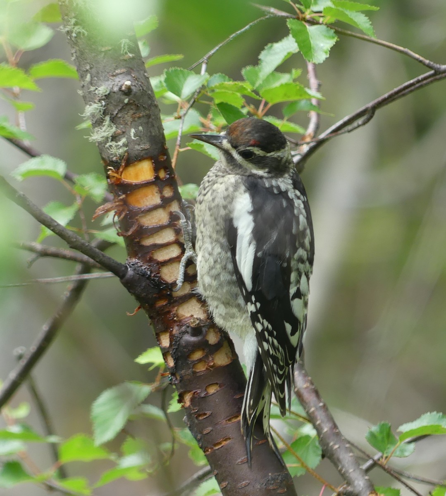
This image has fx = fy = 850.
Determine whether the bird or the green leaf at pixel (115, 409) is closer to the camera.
the green leaf
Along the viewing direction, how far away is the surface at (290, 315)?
46.4 cm
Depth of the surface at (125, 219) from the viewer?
41.6 cm
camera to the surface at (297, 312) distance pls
46.8 cm
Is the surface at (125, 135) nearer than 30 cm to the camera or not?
nope
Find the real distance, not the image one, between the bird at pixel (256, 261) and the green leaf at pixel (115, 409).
11.5 cm
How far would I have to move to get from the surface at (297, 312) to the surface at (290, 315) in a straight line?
0.5 cm
